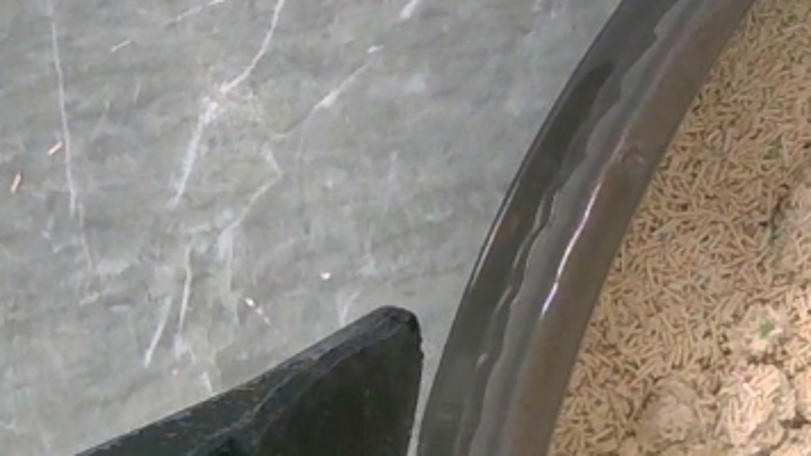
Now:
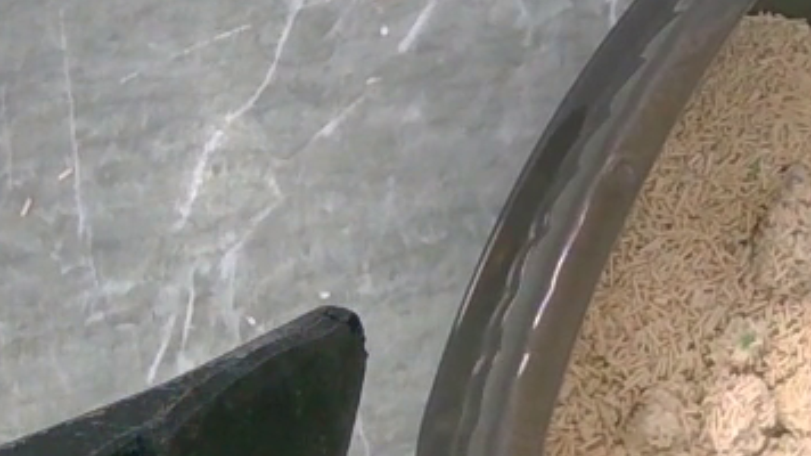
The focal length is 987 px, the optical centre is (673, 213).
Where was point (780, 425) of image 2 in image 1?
[799, 416]
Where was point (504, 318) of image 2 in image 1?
[510, 309]
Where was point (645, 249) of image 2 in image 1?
[660, 231]
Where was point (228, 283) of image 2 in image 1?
[226, 263]
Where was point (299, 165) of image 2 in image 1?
[298, 139]
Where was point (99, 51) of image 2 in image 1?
[87, 18]
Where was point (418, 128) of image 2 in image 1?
[421, 100]
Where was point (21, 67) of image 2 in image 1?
[7, 35]
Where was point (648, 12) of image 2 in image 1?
out of view
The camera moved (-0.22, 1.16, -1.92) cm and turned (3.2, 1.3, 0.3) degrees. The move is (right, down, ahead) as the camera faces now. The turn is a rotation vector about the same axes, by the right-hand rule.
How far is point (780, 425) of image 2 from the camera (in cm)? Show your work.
Same point in image 1: (799, 416)
Lens distortion: small
With the camera's turn undone = (799, 416) rotated by (-3.2, -1.3, -0.3) degrees = (779, 473)
Disparity in y = 473 - 425 = 48 px
Pixels from centre = 473 - 213 = 260 px
Depth = (focal length · move down - pixels from centre · move ahead) / disparity = (987 · 1.16 - 260 · (-1.92)) / 48 = (1144.92 - (-499.2)) / 48 = 1644.12 / 48 = 34.3 cm
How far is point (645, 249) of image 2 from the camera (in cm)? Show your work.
Same point in image 1: (660, 231)
Lens distortion: small
With the camera's turn undone = (660, 231) rotated by (-3.2, -1.3, -0.3) degrees = (638, 286)
Disparity in y = 286 - 249 = 37 px
Pixels from centre = 286 - 213 = 73 px
Depth = (focal length · move down - pixels from centre · move ahead) / disparity = (987 · 1.16 - 73 · (-1.92)) / 37 = (1144.92 - (-140.16)) / 37 = 1285.08 / 37 = 34.7 cm
